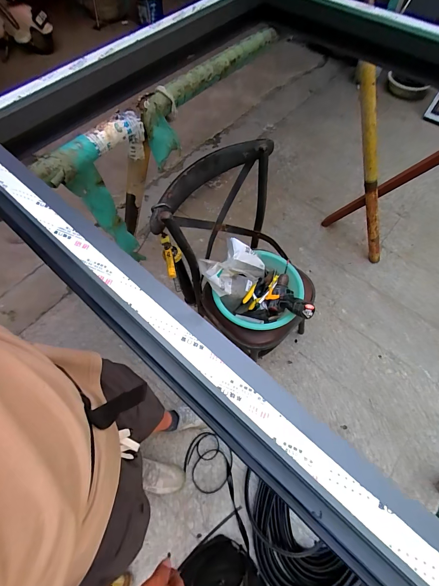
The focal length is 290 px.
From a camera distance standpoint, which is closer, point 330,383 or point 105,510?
point 105,510

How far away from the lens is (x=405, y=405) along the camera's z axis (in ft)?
4.467

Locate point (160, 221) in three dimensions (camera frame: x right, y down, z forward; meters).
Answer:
(-0.162, -0.193, 0.795)

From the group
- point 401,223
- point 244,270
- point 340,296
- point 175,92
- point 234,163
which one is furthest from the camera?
point 401,223

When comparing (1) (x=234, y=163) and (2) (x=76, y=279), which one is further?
(1) (x=234, y=163)

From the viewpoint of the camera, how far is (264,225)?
6.021 ft

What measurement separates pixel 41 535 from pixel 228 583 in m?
1.068

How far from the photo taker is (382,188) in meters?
1.467

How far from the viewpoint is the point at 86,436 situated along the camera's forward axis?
13.11 inches

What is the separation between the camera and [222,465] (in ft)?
4.108

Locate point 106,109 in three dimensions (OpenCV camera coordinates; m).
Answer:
(-0.230, -0.372, 0.592)

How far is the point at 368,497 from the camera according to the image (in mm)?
248

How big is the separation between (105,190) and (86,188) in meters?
0.055

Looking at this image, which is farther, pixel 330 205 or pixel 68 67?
pixel 330 205

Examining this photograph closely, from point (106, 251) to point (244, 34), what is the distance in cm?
76.3

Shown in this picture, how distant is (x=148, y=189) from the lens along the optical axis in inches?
74.44

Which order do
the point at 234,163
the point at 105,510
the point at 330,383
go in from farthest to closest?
1. the point at 330,383
2. the point at 234,163
3. the point at 105,510

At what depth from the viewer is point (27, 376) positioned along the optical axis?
0.965 ft

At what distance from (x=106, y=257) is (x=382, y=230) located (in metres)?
1.940

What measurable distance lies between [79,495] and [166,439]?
1.107 meters

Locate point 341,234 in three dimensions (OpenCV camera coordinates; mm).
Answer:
(779, -371, 1866)

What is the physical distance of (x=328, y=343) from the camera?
1.507 m

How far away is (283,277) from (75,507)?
0.903 metres
